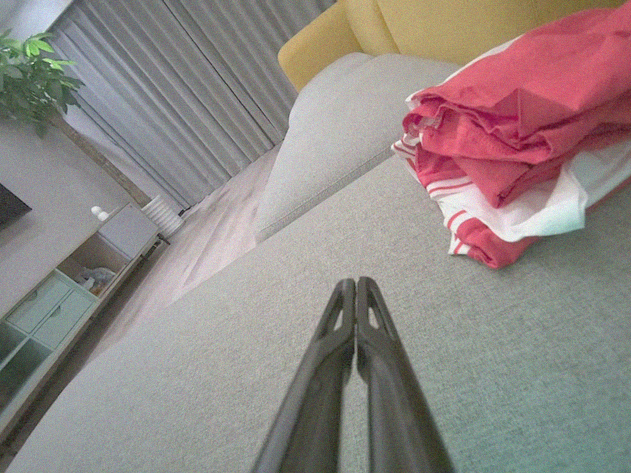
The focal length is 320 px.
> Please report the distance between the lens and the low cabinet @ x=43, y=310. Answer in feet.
around 6.4 ft
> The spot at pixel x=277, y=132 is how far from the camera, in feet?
around 11.8 ft
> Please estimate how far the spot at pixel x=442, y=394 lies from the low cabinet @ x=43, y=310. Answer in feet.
around 8.0 ft
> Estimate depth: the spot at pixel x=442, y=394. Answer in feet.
around 0.5 ft
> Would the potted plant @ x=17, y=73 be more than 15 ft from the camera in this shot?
no
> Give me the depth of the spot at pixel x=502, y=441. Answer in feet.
around 0.4 ft
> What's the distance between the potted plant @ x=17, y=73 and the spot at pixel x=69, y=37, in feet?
around 3.1 ft
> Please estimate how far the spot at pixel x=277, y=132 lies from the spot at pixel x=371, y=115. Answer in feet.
around 10.2 ft
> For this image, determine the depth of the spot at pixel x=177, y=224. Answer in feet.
around 11.0 ft
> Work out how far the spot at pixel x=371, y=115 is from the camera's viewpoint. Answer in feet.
around 2.2 ft
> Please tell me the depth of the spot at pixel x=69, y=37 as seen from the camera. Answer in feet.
around 10.7 ft
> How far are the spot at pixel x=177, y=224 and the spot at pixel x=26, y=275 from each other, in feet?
around 4.1 ft
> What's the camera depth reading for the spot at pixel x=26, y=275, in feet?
around 7.6 ft
